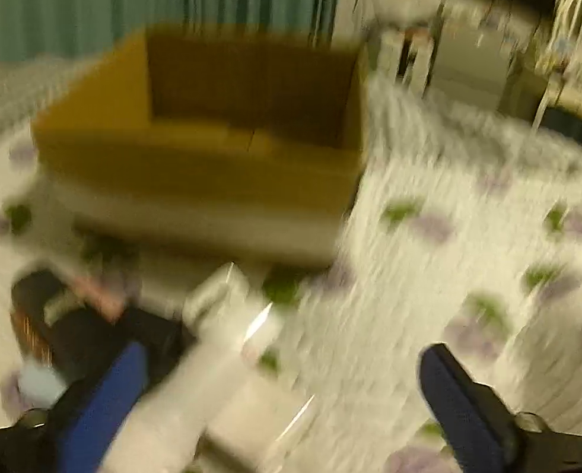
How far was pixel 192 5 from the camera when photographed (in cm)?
188.0

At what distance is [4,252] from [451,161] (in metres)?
0.459

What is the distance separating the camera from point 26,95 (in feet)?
1.257

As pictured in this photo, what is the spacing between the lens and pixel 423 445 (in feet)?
0.585

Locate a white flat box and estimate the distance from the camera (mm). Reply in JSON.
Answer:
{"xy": [260, 421], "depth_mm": 177}

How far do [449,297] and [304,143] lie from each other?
0.687 feet

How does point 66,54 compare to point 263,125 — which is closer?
point 263,125

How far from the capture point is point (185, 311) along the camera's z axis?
0.206 m

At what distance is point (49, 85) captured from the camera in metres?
0.424

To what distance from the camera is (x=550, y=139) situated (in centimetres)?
51.6

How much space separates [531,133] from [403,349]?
523 mm

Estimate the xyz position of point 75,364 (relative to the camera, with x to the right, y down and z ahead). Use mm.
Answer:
(-113, 67, 160)

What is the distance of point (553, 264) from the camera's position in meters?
0.290

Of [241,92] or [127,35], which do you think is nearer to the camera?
[241,92]

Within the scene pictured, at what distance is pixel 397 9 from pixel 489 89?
24.37 inches

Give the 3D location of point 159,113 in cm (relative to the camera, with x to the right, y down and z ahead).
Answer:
(-14.6, -13.8, 37.4)

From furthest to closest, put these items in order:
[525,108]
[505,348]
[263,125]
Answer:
[525,108] → [263,125] → [505,348]

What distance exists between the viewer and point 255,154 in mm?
189
